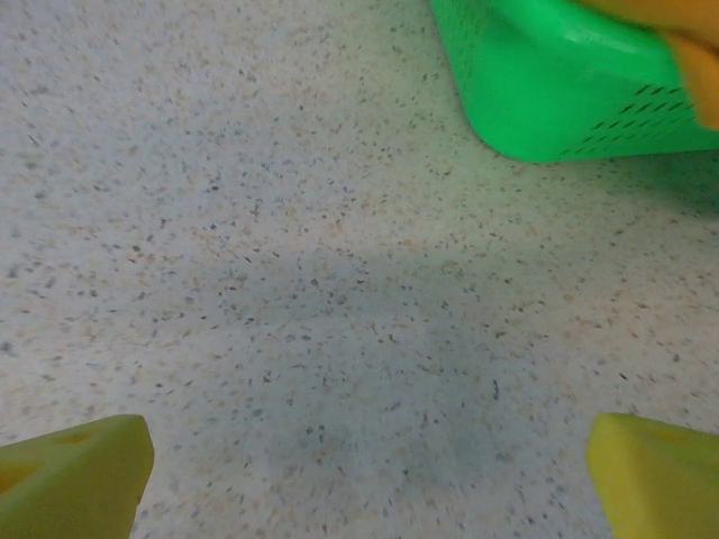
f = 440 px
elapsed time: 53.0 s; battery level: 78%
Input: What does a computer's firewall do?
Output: It filters network traffic.
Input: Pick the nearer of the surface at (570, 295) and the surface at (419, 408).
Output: surface at (419, 408)
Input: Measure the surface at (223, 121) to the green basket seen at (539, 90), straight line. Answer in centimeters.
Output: 14.5
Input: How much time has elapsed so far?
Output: The elapsed time is 53.0 s.
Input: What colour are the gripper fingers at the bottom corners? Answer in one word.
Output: Yellow
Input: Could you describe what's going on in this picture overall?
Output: The camera looks down at a pale, speckled surface that is mostly empty. Part of a green plastic basket with small slots pokes in at the upper right, with something orange at its top. Two yellow gripper fingers show at the bottom corners.
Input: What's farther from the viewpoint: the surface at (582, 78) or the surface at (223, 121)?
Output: surface at (223, 121)
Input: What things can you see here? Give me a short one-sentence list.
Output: I can see a green basket, something orange, two yellow gripper fingers and a speckled surface.
